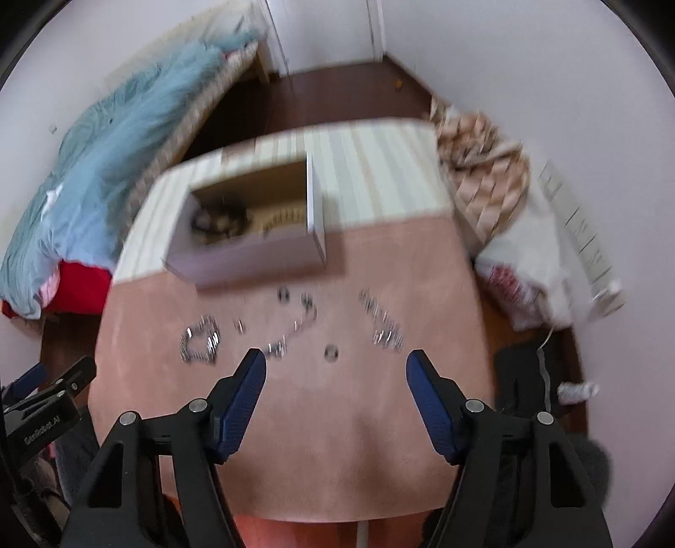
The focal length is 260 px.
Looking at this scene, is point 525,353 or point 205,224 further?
point 525,353

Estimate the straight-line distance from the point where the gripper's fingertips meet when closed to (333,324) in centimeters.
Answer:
13.1

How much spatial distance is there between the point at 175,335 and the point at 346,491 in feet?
0.878

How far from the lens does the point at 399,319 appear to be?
25.2 centimetres

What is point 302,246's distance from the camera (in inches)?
9.85

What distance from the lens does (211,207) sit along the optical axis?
33.0cm

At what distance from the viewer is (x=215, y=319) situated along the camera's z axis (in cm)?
28.3

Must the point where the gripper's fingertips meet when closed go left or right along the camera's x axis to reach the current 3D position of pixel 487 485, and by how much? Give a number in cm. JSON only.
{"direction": "right", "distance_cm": 3.6}

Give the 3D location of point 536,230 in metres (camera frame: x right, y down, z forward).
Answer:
(0.547, -0.152, 0.541)

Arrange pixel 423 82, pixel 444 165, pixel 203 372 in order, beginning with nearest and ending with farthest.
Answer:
1. pixel 203 372
2. pixel 444 165
3. pixel 423 82

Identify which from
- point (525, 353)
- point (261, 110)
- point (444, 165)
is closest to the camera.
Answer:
point (525, 353)

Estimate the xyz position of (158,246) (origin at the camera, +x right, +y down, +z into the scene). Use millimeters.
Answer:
(-297, -67, 359)

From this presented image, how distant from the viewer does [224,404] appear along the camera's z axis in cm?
7.4

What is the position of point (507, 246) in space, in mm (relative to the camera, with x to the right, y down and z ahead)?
(442, -103, 559)

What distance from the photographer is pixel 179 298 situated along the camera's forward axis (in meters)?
0.306

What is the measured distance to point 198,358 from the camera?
0.265 metres

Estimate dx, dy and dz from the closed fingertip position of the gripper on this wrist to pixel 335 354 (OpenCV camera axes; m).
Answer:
(-0.001, 0.029, 0.118)

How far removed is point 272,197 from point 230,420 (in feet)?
1.029

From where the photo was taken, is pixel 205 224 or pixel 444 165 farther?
pixel 444 165

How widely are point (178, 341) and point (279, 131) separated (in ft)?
4.336

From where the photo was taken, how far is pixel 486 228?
22.94 inches

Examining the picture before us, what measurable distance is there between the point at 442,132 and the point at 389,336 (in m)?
0.673

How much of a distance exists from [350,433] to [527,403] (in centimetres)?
61.1

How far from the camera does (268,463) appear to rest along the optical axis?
20.7 centimetres

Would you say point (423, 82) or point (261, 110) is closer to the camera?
point (423, 82)

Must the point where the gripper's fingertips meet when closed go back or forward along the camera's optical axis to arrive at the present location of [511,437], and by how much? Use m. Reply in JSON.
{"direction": "back", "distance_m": 0.071}

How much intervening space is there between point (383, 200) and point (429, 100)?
1.422 meters
